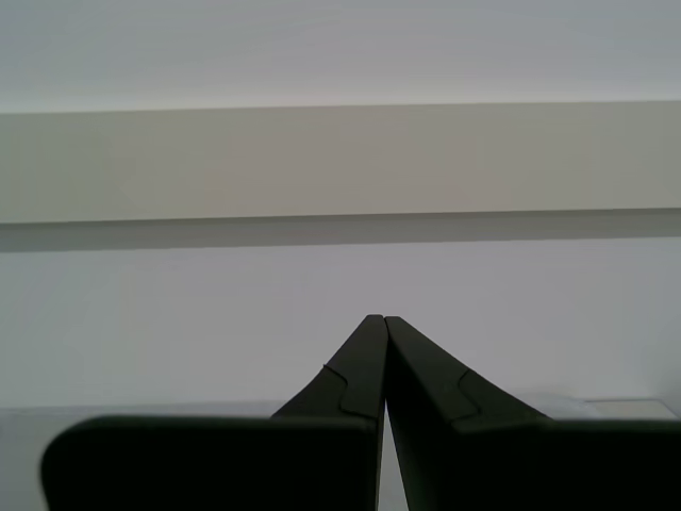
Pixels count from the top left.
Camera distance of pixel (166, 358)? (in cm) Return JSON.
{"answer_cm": 48.5}
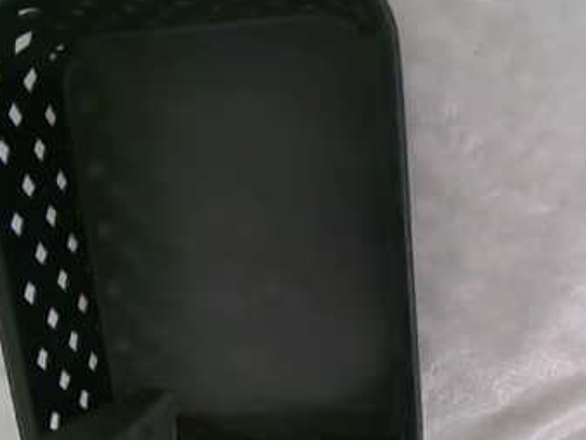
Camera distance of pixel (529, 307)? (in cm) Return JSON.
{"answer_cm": 25.6}
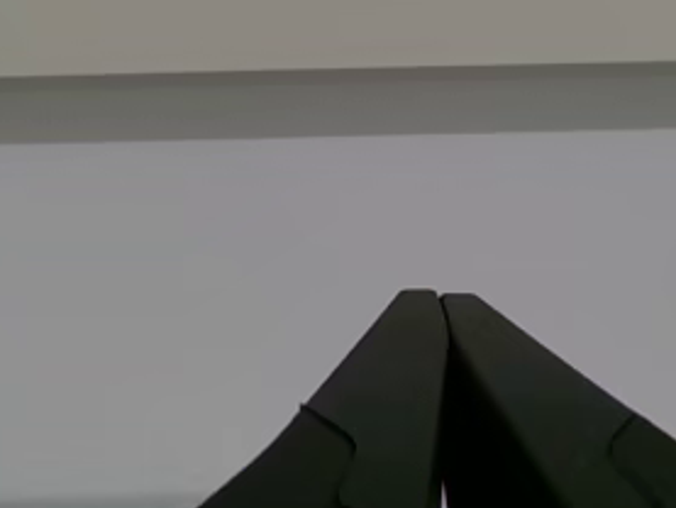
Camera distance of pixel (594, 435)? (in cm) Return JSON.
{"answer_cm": 7.1}
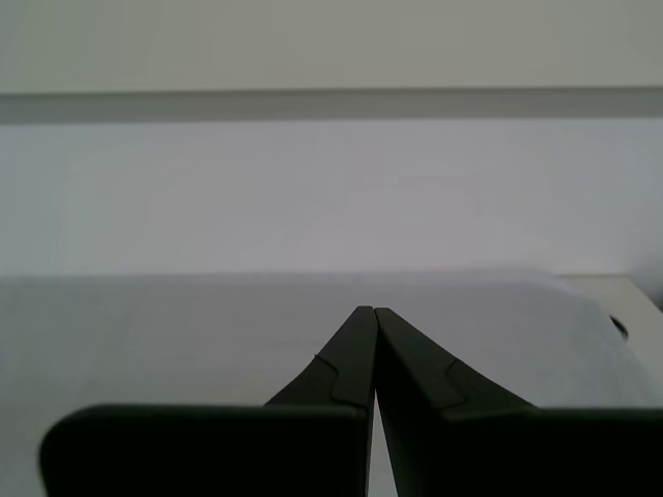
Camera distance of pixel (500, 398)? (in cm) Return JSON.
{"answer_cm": 6.0}
